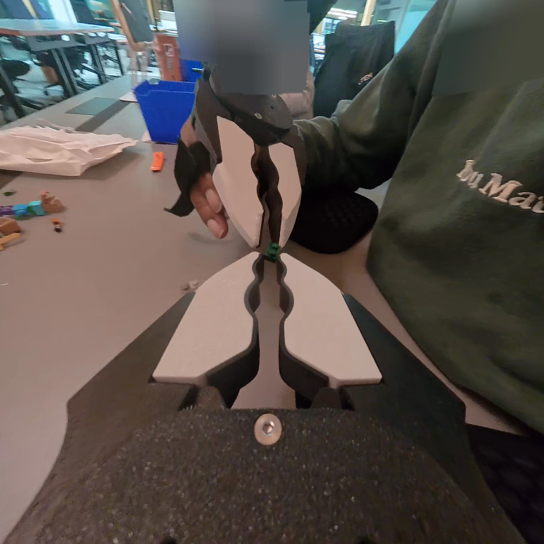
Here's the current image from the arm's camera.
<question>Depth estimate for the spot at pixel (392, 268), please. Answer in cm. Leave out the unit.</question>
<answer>25.9</answer>
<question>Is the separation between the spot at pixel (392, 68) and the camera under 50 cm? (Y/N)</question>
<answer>Y</answer>
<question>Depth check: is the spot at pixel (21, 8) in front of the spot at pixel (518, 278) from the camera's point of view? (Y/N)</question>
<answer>N</answer>
